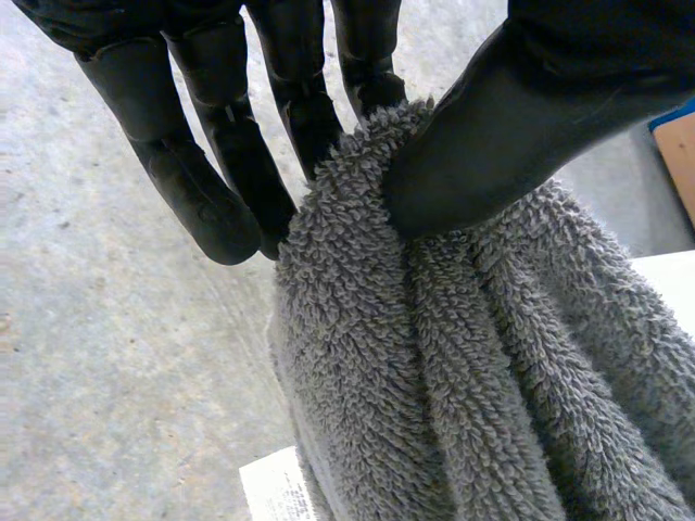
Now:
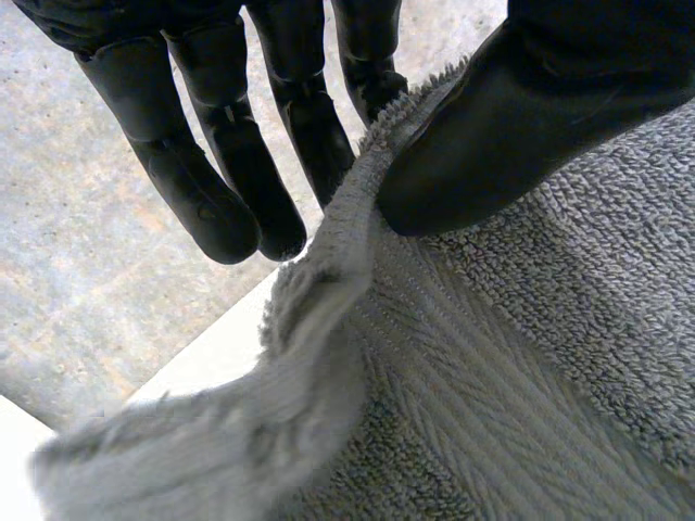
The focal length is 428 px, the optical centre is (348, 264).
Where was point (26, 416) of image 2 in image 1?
out of view
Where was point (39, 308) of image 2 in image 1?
out of view
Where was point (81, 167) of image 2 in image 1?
[0, 493]
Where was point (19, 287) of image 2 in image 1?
out of view
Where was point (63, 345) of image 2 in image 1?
out of view
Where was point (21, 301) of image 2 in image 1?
out of view
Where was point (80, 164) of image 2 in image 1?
[1, 490]
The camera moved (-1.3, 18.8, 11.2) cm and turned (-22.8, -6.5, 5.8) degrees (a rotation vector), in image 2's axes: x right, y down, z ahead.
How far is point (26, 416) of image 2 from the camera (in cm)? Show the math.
In image 1: out of view, so can't triangulate
Depth ~ 48.2 cm
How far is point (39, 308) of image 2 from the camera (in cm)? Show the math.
In image 1: out of view, so can't triangulate
Depth ~ 48.7 cm
